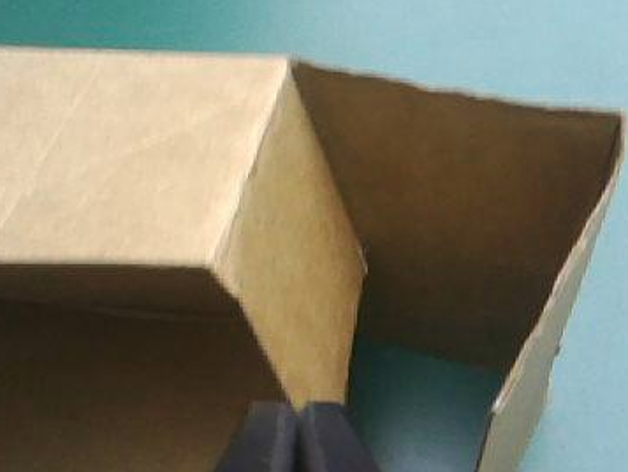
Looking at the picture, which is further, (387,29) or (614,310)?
(387,29)

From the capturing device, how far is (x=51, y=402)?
1.363ft

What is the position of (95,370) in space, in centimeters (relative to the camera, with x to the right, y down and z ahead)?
(-10.7, 6.6, 42.2)

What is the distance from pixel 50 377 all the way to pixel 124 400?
0.133ft

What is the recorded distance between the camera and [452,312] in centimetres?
38.3

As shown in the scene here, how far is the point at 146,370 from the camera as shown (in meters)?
0.419

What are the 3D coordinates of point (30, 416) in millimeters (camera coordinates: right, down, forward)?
(-135, 86, 413)

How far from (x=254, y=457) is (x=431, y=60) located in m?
0.441

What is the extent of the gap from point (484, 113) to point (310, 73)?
0.194ft

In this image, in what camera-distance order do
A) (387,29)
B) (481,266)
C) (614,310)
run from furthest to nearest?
(387,29) → (614,310) → (481,266)

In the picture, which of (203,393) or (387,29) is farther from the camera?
(387,29)

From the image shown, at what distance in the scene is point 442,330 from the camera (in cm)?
39.8

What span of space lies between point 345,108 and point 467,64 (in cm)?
22.9

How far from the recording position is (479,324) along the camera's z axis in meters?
0.384

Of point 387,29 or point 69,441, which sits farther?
point 387,29

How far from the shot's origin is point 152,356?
0.423 meters

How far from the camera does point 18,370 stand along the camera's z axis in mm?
425

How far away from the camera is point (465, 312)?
0.380 meters

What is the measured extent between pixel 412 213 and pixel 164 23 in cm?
27.8

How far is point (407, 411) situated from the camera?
40.4 cm

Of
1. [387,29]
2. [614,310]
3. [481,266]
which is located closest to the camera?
[481,266]

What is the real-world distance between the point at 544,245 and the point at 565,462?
4.51 inches

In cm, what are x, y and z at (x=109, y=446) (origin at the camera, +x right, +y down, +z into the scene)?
(-9.5, 9.8, 40.2)
